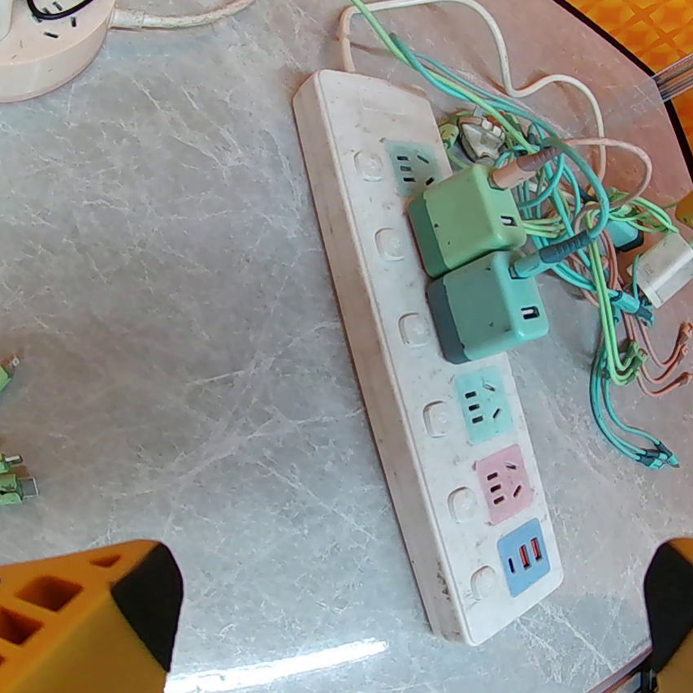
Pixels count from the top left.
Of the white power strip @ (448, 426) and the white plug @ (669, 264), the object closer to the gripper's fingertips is the white power strip.
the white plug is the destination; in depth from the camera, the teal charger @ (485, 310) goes farther
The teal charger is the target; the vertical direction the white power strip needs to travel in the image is up.
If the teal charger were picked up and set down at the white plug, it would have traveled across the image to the right.
